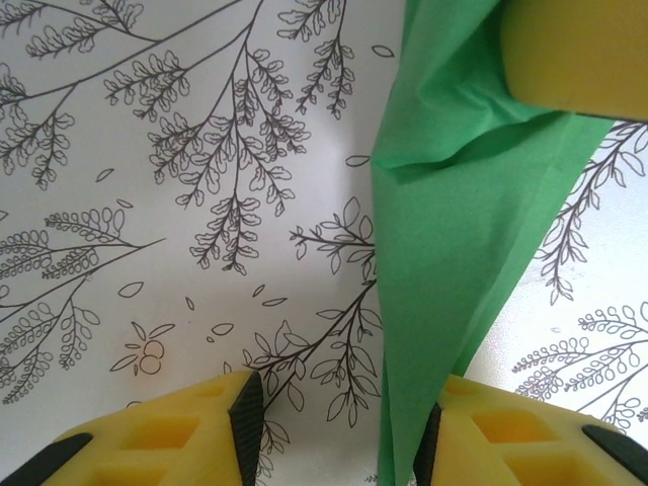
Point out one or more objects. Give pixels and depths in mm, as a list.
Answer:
- bright-green paper (457, 201): 79 mm

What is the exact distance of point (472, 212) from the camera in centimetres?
7.9

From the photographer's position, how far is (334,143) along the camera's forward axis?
8.8 centimetres

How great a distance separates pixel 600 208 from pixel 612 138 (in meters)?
0.01

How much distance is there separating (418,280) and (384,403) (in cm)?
3.2

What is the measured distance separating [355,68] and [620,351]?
8.9 centimetres

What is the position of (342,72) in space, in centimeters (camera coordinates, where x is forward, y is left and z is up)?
(8.6, -0.3, 3.8)

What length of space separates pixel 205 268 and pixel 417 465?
0.212ft

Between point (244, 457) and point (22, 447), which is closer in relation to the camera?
point (244, 457)

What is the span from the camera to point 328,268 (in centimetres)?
9.1

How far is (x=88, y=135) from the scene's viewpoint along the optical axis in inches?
3.54

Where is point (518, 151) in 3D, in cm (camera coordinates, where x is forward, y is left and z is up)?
(7.7, -3.7, 1.8)

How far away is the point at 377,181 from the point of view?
0.08m

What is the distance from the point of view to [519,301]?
90 mm

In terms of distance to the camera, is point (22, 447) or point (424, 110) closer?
point (424, 110)

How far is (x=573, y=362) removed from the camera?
0.299 feet

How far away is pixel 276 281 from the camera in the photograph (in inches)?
3.62

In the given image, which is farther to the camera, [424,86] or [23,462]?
[23,462]
